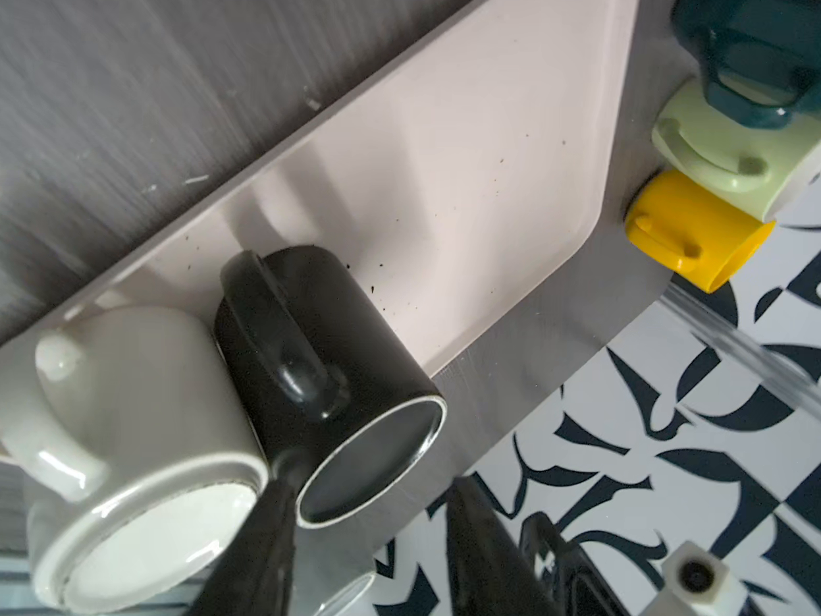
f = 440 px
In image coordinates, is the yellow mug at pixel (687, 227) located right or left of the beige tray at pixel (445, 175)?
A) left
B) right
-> B
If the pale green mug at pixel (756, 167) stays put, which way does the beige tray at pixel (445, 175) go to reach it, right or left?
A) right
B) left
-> A
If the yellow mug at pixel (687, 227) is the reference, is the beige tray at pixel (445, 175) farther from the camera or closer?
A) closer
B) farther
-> A
